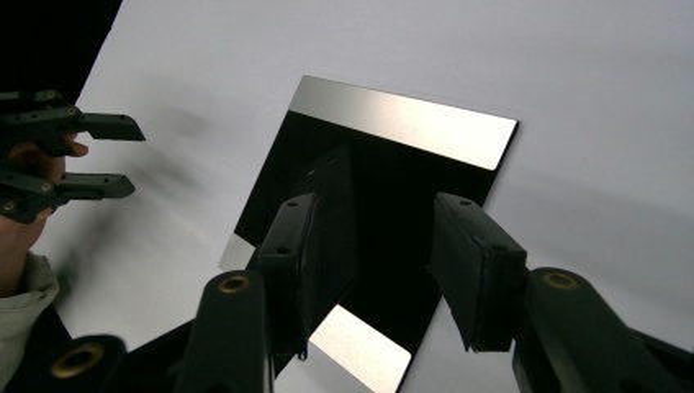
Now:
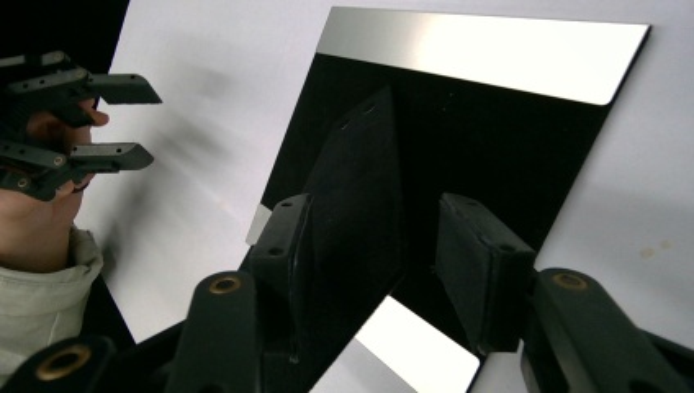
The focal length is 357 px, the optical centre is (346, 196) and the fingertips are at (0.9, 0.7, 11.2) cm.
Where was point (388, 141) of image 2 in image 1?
[346, 187]
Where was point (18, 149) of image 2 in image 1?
[7, 175]
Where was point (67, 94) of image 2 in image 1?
[56, 127]
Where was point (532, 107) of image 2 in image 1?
[448, 168]
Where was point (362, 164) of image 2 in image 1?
[326, 203]
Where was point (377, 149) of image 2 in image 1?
[337, 193]
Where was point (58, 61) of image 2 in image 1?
[50, 98]
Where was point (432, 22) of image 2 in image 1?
[380, 98]
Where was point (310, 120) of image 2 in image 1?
[281, 165]
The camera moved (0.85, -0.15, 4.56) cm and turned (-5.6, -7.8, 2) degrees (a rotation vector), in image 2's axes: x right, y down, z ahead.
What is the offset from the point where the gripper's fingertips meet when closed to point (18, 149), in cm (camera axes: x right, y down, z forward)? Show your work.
Same point in image 1: (7, 175)
Lens distortion: small
Corrected for the turn = (7, 175) rotated by (5.6, 7.8, -2) degrees = (86, 154)
Disparity in x = 86 - 18 = 68 px
Pixels from centre = 86 - 346 = -260 px
Depth = (focal length * move right - pixels from centre * move ahead) / disparity = (357 * 0.85 - (-260) * 4.56) / 68 = (303.45 - (-1185.6)) / 68 = 1489.05 / 68 = 21.9 cm
Right of the camera: about -20.3 cm
Down from the camera: about -2.9 cm
Offset = (right, down, depth) - fingertips = (-20.3, -2.9, 21.9) - (0.9, 0.7, 11.2) = (-21.2, -3.6, 10.7) cm
If I closed now, would that point be between the fingertips? no
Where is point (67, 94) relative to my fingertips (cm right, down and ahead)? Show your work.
Same point in image 1: (56, 127)
Lens distortion: small
Corrected for the turn = (56, 127) rotated by (5.6, 7.8, -2) degrees = (122, 107)
Disparity in x = 122 - 67 = 55 px
Pixels from centre = 122 - 346 = -224 px
Depth = (focal length * move right - pixels from centre * move ahead) / disparity = (357 * 0.85 - (-224) * 4.56) / 55 = (303.45 - (-1021.44)) / 55 = 1324.89 / 55 = 24.1 cm
Right of the camera: about -19.0 cm
Down from the camera: about -6.9 cm
Offset = (right, down, depth) - fingertips = (-19.0, -6.9, 24.1) - (0.9, 0.7, 11.2) = (-19.9, -7.6, 12.9) cm
If I closed now, would that point be between the fingertips? no
